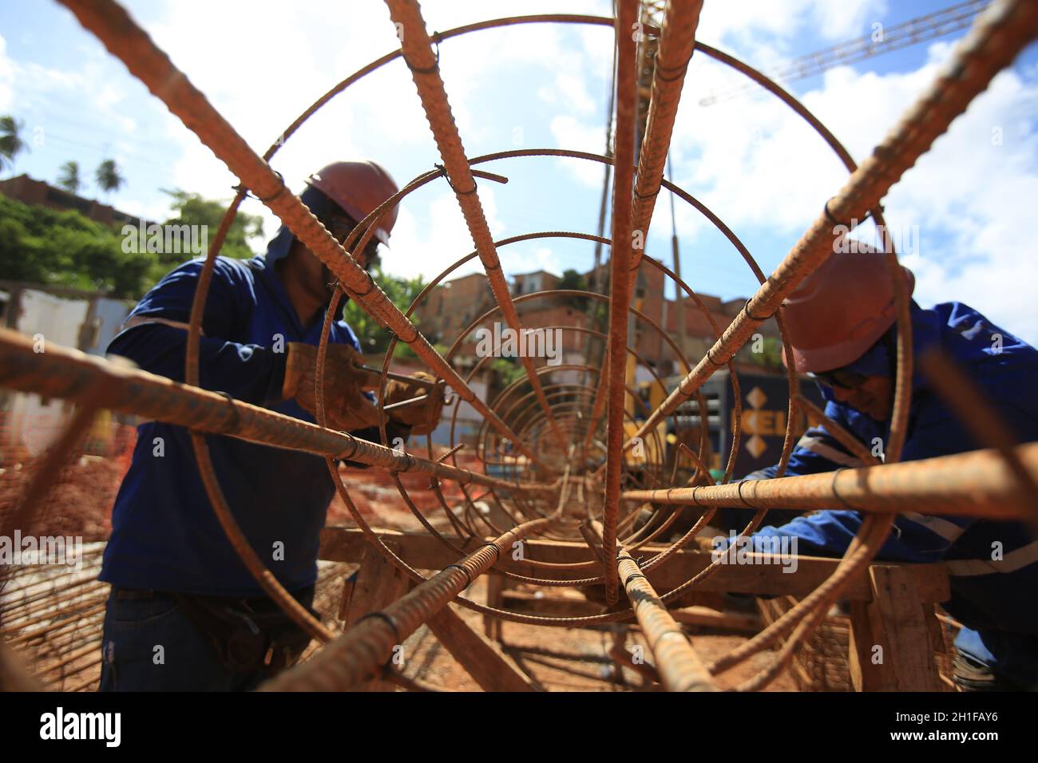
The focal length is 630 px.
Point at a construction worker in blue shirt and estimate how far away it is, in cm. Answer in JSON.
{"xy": [262, 486], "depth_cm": 117.9}
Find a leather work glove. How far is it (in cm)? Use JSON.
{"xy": [334, 385], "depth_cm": 108.7}
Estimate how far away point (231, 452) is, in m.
1.15
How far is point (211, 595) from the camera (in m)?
1.08
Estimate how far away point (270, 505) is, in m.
1.19
